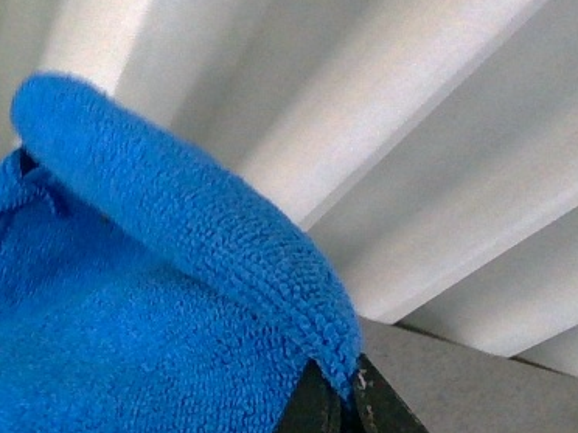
Measured from the camera, the surface at 168,239 is 11 centimetres away.
The depth of the surface at 428,266 exceeds that of the surface at 291,415 by 43 centimetres.
From the viewpoint of this photo, the surface at 257,295 is 10 centimetres away.
